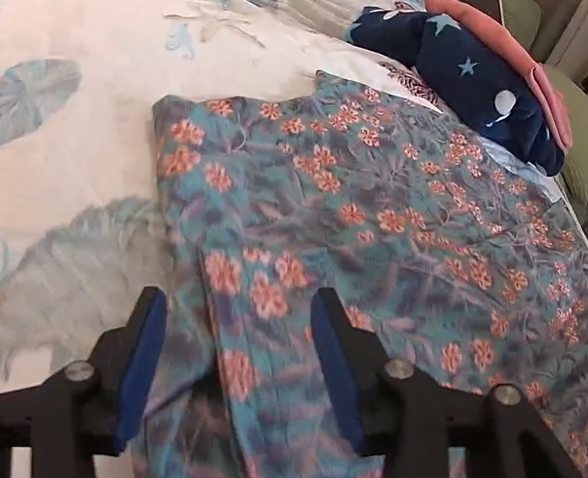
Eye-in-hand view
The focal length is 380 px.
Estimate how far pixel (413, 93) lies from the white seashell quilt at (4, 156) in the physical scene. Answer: Straight line: 16.2 inches.
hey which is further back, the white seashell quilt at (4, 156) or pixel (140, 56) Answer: That would be pixel (140, 56).
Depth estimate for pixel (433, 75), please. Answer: About 17.7 inches.
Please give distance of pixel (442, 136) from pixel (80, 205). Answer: Around 13.1 inches.
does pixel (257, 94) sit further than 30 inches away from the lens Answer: no
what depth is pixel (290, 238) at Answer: Around 7.7 inches.
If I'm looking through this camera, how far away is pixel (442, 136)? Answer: About 14.2 inches from the camera.
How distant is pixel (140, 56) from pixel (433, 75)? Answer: It comes to 14.4 inches.
